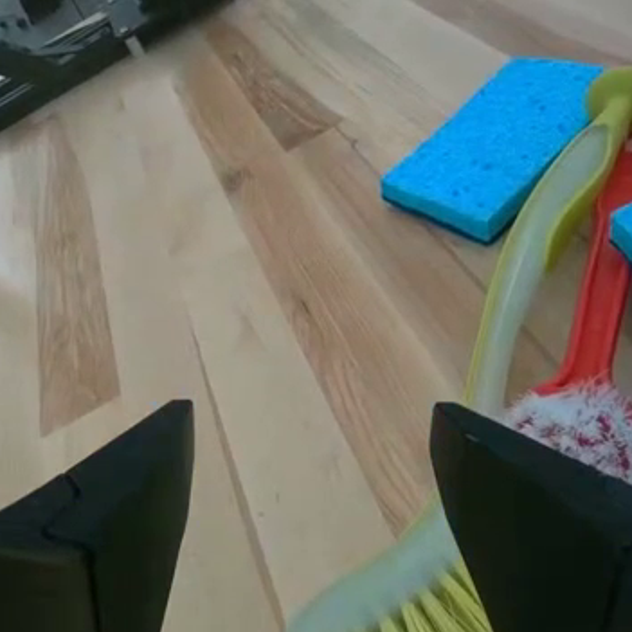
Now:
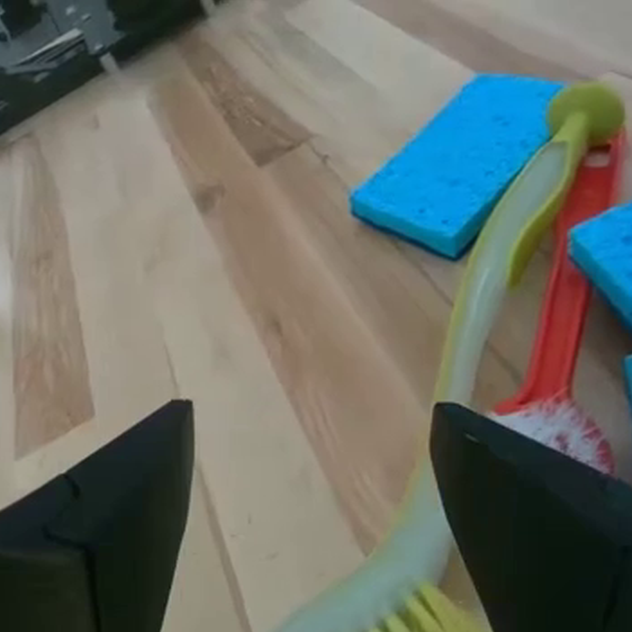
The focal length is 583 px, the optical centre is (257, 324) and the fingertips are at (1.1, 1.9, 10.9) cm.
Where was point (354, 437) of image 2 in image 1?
[384, 420]
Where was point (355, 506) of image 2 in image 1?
[385, 488]
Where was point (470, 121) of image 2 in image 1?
[505, 105]
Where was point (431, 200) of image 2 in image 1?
[464, 184]
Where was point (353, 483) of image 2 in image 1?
[383, 465]
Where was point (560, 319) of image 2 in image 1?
[600, 303]
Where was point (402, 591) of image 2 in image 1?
[435, 570]
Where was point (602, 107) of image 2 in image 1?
out of view
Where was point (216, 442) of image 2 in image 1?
[243, 422]
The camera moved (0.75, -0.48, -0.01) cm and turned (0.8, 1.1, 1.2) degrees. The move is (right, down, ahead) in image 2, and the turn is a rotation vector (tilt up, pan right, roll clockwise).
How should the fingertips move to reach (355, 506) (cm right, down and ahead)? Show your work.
In image 1: (385, 488)
Lens distortion: small
Without the rotation = (385, 488) rotated by (-0.8, -1.1, -1.2) degrees = (377, 494)
Parallax in x = 377 - 355 = 22 px
Pixels from centre = 377 - 257 = 120 px
Depth = (focal length * move right - pixels from centre * move ahead) / parallax = (583 * 0.75 - 120 * (-0.01)) / 22 = (437.25 - (-1.2)) / 22 = 438.45 / 22 = 19.9 cm
Right of the camera = (x - centre x) * depth / focal length = (355 - 257) * 19.9 / 583 = 3.3 cm
Down from the camera = (y - centre y) * depth / focal length = (506 - 324) * 19.9 / 583 = 6.2 cm
Offset = (right, down, depth) - fingertips = (3.3, 6.2, 19.9) - (1.1, 1.9, 10.9) = (2.2, 4.3, 9.0) cm
Would the fingertips close on that exact spot? no
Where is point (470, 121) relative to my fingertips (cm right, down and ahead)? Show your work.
In image 1: (505, 105)
Lens distortion: small
Without the rotation = (505, 105) rotated by (-0.8, -1.1, -1.2) degrees = (486, 111)
Parallax in x = 486 - 470 = 16 px
Pixels from centre = 486 - 257 = 229 px
Depth = (focal length * move right - pixels from centre * move ahead) / parallax = (583 * 0.75 - 229 * (-0.01)) / 16 = (437.25 - (-2.29)) / 16 = 439.54 / 16 = 27.5 cm
Right of the camera = (x - centre x) * depth / focal length = (470 - 257) * 27.5 / 583 = 10.0 cm
Down from the camera = (y - centre y) * depth / focal length = (121 - 324) * 27.5 / 583 = -9.6 cm
Offset = (right, down, depth) - fingertips = (10.0, -9.6, 27.5) - (1.1, 1.9, 10.9) = (8.9, -11.5, 16.6) cm
Would the fingertips close on that exact spot? no
